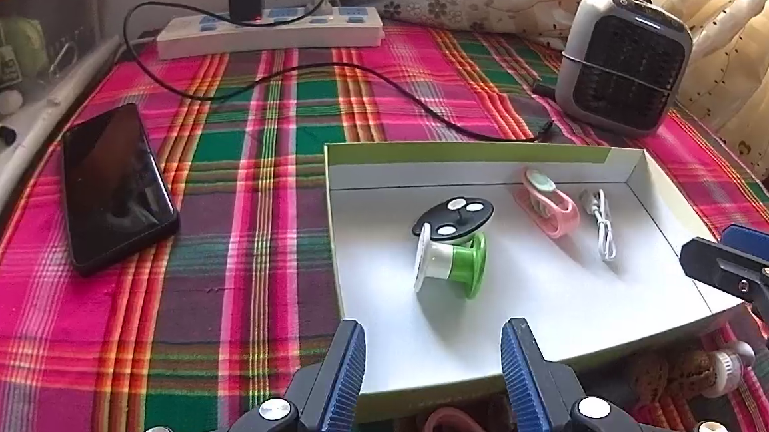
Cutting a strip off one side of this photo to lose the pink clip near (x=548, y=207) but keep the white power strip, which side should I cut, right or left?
right
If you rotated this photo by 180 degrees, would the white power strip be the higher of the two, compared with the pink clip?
no
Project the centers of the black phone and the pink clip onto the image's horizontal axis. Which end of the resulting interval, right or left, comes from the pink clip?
right
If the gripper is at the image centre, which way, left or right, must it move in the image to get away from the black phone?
right
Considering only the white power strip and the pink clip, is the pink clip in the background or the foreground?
the foreground
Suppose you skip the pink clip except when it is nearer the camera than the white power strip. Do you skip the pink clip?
no
